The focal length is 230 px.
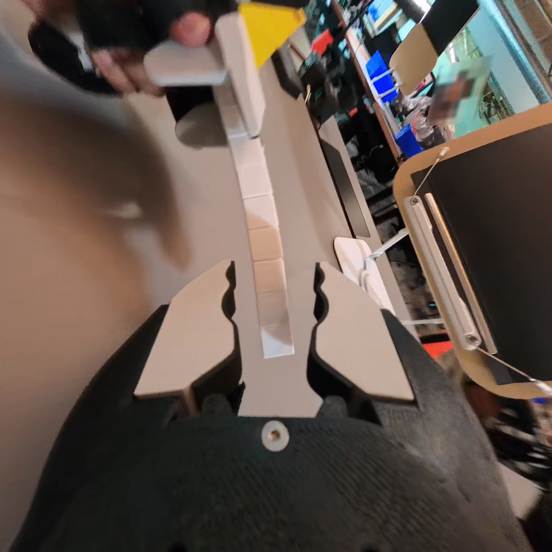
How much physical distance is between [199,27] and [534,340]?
0.41 metres

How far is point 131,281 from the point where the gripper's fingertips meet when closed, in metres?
0.11

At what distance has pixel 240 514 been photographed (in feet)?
0.13

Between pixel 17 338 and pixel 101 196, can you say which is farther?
pixel 101 196

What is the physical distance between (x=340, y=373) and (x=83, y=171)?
8.66 inches

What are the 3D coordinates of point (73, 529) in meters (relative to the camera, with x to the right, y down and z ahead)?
(-0.033, 0.042, 0.038)

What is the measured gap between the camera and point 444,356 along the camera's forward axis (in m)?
3.34

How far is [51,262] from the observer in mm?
144

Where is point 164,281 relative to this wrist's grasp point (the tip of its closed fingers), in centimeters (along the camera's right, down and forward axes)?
(-9.0, 1.2, 4.2)

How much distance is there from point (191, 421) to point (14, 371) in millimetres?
135

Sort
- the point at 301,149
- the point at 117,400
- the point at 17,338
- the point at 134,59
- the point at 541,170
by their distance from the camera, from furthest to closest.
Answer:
the point at 301,149
the point at 541,170
the point at 134,59
the point at 17,338
the point at 117,400

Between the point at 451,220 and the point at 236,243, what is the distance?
0.28 metres

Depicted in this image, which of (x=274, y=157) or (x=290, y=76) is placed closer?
(x=274, y=157)

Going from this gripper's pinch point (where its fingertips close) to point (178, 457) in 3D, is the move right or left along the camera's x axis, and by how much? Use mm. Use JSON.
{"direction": "left", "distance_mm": 19}

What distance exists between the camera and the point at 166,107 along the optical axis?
247 millimetres

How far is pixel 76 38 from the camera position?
14.4 centimetres

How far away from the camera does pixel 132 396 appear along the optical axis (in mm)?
61

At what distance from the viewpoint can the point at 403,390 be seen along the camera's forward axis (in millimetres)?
64

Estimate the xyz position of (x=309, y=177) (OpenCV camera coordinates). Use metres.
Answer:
(0.065, -0.190, 0.444)

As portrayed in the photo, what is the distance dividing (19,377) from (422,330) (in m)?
3.60

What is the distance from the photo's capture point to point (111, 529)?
3.8cm

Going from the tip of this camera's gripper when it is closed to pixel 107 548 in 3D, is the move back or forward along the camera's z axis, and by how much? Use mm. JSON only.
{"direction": "back", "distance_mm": 109}

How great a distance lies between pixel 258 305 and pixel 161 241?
0.11 metres

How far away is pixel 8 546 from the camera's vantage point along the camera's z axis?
102mm

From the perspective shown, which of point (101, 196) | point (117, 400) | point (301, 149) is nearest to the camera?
point (117, 400)

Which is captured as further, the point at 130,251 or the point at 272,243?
the point at 130,251

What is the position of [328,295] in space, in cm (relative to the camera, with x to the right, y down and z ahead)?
(2.3, 0.8, 10.1)
